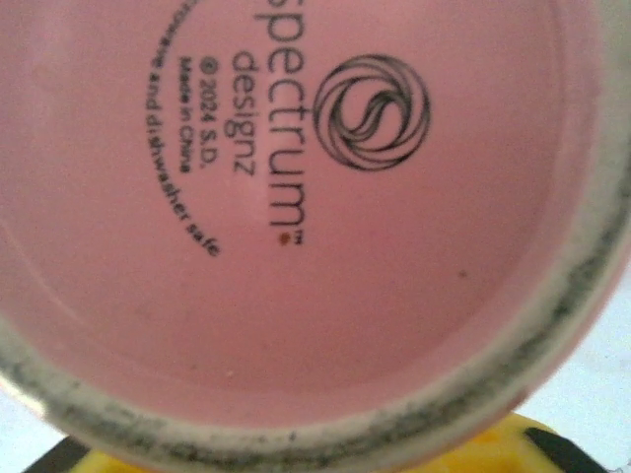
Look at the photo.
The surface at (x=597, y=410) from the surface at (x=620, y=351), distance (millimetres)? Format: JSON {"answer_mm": 25}
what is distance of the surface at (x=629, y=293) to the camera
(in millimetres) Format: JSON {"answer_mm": 153}
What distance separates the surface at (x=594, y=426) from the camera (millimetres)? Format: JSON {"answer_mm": 154}
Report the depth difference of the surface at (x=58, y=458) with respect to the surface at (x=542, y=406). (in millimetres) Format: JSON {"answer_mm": -98}
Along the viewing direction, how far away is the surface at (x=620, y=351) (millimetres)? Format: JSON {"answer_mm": 153}
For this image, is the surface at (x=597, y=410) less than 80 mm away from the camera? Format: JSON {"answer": false}
